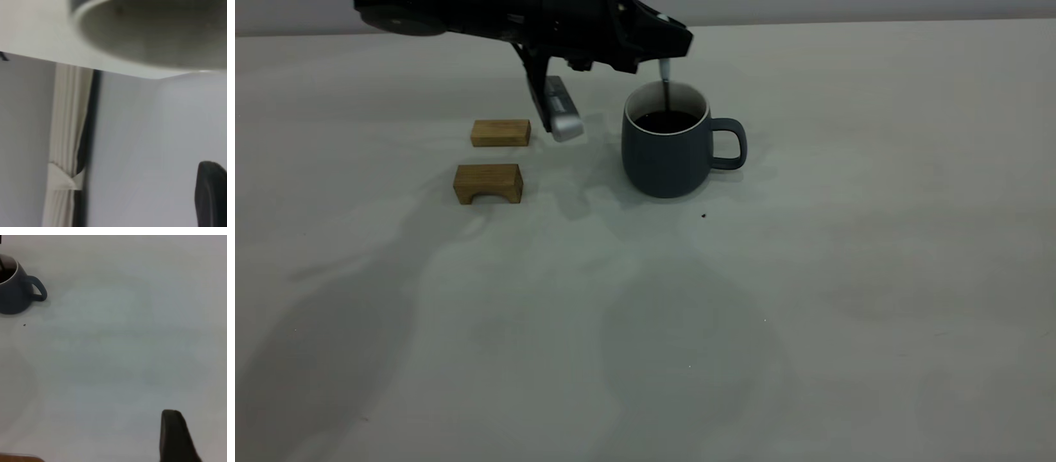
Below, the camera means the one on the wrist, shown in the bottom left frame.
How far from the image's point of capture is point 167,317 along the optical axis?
0.584 meters

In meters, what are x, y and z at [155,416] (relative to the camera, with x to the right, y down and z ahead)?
(0.070, 0.113, 0.478)

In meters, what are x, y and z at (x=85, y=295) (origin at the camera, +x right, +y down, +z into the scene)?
(-0.059, -0.113, 0.619)

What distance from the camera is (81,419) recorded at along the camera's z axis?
0.478m

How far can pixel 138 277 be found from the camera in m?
0.643

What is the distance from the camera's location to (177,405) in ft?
1.599

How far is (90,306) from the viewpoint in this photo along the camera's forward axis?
1.976 ft

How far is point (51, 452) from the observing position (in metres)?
0.452

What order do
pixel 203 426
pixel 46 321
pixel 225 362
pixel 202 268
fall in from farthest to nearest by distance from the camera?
pixel 202 268
pixel 46 321
pixel 225 362
pixel 203 426

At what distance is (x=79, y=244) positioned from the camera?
703mm

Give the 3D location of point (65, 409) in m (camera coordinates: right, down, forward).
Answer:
(-0.082, 0.104, 0.488)

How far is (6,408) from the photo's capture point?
1.611 feet

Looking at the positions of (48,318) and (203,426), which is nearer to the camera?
(203,426)

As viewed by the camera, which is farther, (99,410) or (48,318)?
(48,318)

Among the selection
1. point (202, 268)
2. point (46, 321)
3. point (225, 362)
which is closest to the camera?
point (225, 362)

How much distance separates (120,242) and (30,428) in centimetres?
47.8

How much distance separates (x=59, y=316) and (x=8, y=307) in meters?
0.101

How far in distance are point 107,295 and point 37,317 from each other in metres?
0.154

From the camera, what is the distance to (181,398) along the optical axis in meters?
0.495

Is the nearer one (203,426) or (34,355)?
(203,426)

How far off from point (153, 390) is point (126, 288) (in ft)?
0.800

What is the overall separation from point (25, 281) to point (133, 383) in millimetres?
282

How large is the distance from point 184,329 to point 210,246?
252mm
